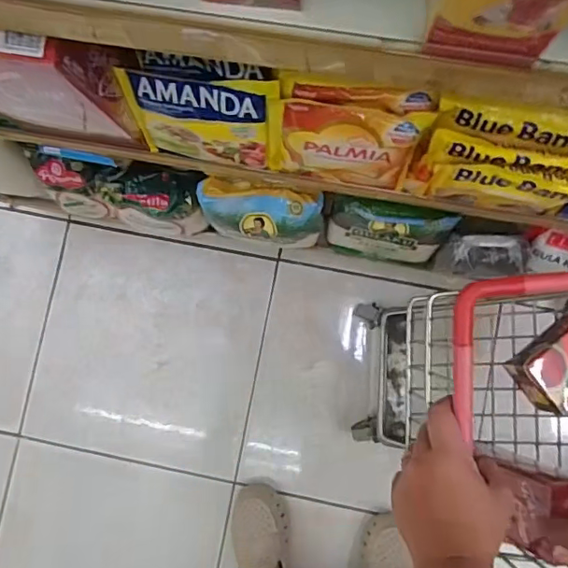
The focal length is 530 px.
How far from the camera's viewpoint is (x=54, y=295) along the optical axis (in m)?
0.977

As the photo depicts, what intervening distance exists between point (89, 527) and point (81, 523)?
0.018 metres

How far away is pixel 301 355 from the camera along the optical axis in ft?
3.080

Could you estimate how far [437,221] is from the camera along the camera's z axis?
25.03 inches

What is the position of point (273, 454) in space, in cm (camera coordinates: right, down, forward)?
(-1.9, 30.3, 93.6)

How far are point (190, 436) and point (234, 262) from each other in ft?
1.070

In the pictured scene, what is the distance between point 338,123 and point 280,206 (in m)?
0.211

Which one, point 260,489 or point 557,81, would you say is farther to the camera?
point 260,489

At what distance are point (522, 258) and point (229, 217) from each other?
0.379m

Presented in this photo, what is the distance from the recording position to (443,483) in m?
0.353

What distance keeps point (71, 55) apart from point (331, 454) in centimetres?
75.2

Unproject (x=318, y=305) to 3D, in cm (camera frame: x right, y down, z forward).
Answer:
(6.1, 3.7, 93.6)

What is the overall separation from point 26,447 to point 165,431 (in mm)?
271

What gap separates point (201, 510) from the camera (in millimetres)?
1111

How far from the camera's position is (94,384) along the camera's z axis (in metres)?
0.963

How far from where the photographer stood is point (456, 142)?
43.4 cm

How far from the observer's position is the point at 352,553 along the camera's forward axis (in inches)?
35.86

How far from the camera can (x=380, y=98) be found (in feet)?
1.439

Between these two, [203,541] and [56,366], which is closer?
[56,366]

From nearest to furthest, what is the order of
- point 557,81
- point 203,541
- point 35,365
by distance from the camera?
point 557,81 < point 35,365 < point 203,541

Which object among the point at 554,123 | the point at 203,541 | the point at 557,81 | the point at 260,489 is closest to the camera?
the point at 557,81

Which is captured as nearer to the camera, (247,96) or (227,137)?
(247,96)

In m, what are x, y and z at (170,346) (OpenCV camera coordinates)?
(-0.208, 0.114, 0.965)
